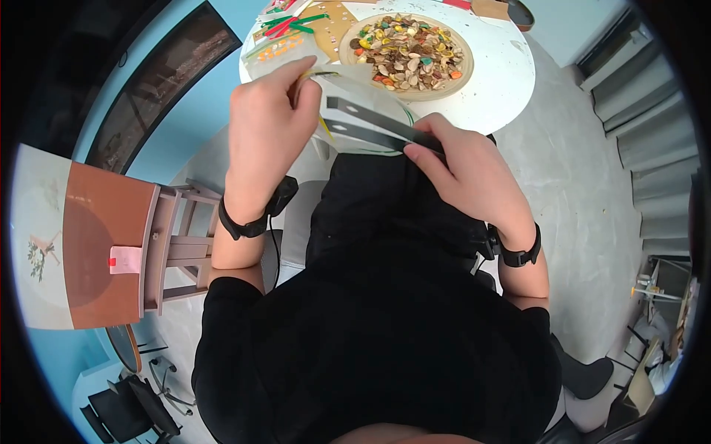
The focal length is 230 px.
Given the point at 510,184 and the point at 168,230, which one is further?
the point at 168,230

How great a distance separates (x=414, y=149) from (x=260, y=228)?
191 millimetres

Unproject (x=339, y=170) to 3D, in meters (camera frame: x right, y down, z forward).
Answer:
(-0.046, -0.120, 0.493)

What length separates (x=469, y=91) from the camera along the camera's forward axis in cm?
39.8

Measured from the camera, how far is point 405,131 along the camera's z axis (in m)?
0.24

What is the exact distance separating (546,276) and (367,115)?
36.2 centimetres

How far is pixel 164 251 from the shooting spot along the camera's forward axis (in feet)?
1.97

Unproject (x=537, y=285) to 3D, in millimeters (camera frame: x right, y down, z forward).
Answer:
(275, 94, 265)

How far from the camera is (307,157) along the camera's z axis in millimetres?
1053

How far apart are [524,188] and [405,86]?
3.051 ft

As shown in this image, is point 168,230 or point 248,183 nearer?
point 248,183

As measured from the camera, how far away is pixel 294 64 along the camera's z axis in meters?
0.15

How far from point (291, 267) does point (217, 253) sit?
346 millimetres

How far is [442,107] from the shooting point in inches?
15.74

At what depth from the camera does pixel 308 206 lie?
0.60 m

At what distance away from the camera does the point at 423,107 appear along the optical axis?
15.87 inches

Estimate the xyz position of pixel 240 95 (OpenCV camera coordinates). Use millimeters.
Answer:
(-91, -98, 135)

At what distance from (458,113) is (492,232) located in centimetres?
27.8

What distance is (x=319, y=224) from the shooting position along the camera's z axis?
53.0 cm

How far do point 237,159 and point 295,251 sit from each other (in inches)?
18.75
